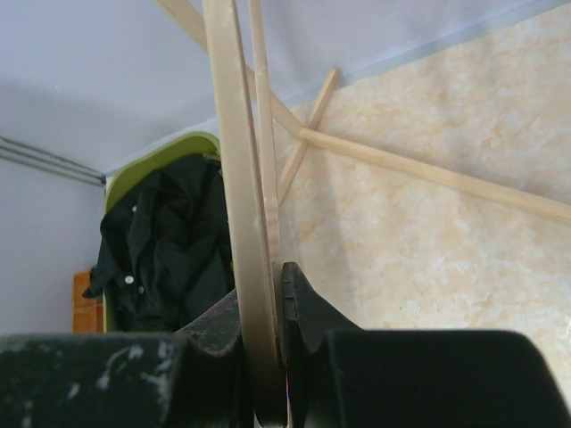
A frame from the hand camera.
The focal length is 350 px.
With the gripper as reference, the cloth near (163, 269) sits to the left.
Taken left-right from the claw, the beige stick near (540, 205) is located 0.33 m to the right.
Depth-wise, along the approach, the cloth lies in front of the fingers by 0.18 m.
